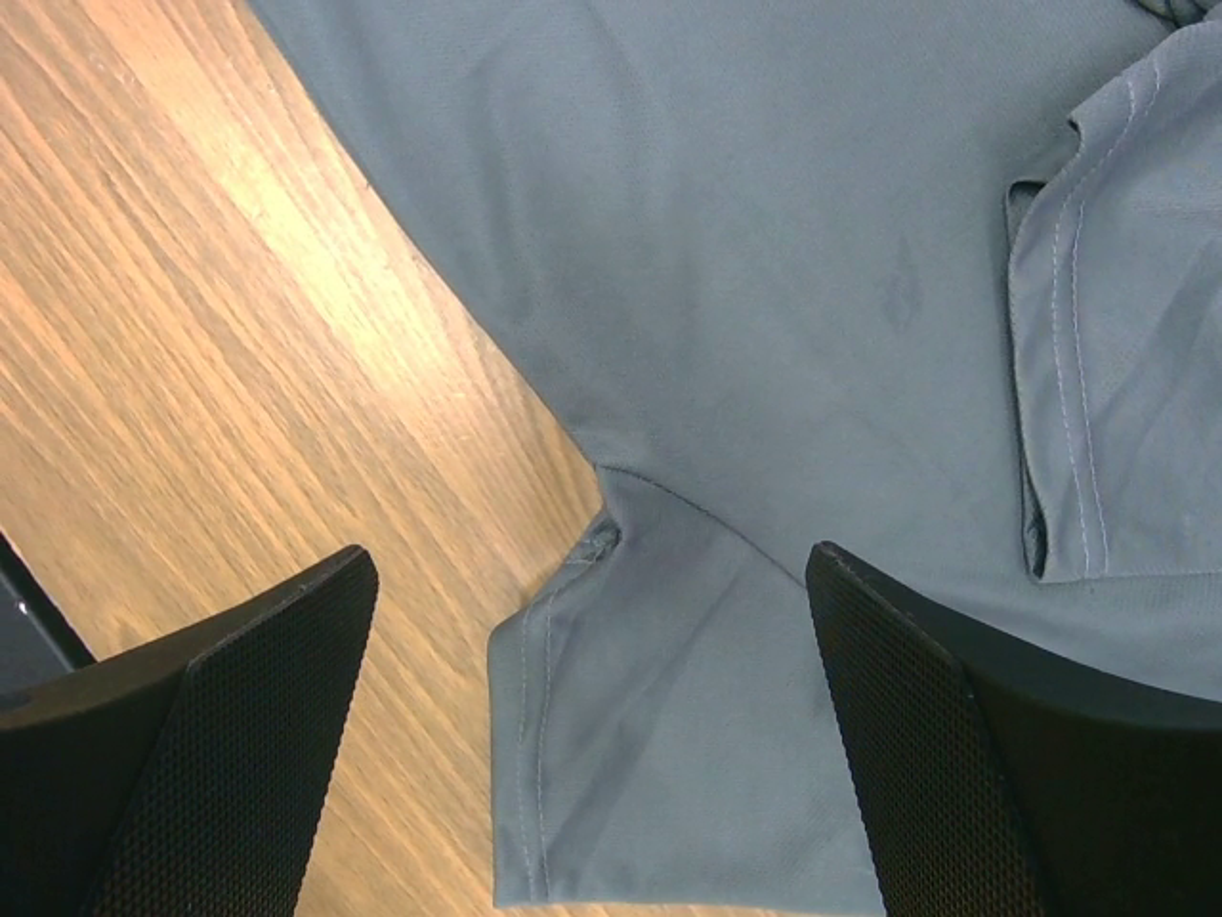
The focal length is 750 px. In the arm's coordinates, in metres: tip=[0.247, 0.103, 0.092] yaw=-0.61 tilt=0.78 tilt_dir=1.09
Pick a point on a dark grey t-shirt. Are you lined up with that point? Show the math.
Dark grey t-shirt: at (718, 214)
Going straight down, the gripper lands at: (626, 504)
Error right in the image ≈ 0.027 m
Error up in the image ≈ 0.084 m
Image right, in the arm's axes = (cos(yaw), sin(yaw)) = (cos(-0.61), sin(-0.61)) = (0.820, -0.573)
Image up, in the arm's axes = (-sin(yaw), cos(yaw)) = (0.573, 0.820)
Move = error right × image right + error up × image up = 0.027 × (0.820, -0.573) + 0.084 × (0.573, 0.820) = (0.070, 0.053) m
Goal = tip + move = (0.247, 0.103) + (0.070, 0.053) = (0.317, 0.156) m
Distance to move = √(0.070² + 0.053²) = 0.088 m
Lined up (within 0.02 m)? 0.088 ≥ 0.02, so no
